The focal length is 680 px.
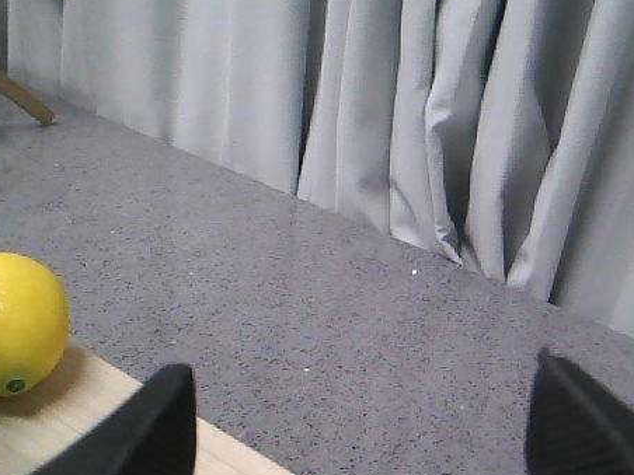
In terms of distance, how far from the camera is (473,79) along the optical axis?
56.4 centimetres

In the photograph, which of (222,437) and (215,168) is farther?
(215,168)

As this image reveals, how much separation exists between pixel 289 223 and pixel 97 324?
0.235 meters

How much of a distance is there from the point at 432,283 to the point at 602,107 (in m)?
0.203

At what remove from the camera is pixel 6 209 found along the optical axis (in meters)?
0.630

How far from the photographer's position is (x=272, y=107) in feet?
2.363

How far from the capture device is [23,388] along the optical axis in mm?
372

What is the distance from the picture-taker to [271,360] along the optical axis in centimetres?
47.5

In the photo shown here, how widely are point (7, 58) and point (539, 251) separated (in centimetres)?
75.4

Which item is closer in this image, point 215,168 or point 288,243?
point 288,243

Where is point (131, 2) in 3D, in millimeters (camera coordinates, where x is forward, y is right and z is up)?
(798, -209, 267)

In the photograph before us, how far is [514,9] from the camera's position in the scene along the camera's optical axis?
523 mm

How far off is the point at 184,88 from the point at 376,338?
0.432m

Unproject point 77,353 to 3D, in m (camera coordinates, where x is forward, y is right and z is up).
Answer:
(0.428, -0.142, -0.069)

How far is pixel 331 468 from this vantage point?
1.283 ft

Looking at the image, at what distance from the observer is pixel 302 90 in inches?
28.06

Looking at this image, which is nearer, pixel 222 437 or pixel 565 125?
pixel 222 437

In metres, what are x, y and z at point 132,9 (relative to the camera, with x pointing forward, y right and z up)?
(0.801, -0.209, 0.260)

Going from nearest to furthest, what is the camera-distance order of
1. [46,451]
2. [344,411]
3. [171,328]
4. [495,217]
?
[46,451] < [344,411] < [171,328] < [495,217]

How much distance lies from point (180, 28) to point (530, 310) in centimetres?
50.1

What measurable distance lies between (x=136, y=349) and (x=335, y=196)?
29.5 centimetres

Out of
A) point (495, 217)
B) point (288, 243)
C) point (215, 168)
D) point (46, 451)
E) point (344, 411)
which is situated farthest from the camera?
point (215, 168)

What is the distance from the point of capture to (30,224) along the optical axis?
611mm
